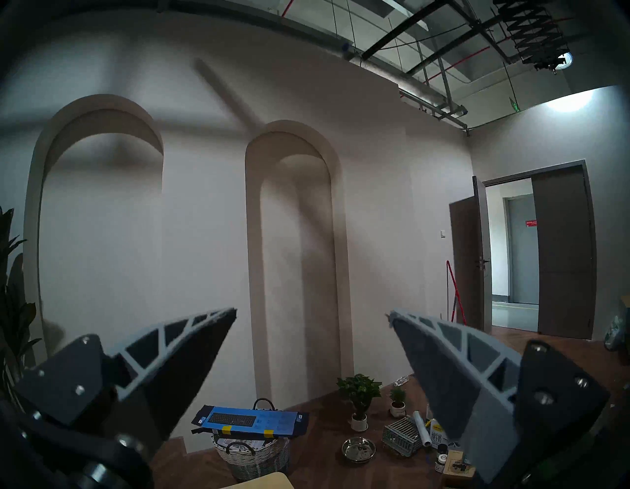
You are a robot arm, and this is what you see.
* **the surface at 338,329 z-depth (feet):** 6.7
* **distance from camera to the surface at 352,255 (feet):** 6.3
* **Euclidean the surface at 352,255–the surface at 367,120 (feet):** 4.1
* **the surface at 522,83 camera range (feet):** 11.8
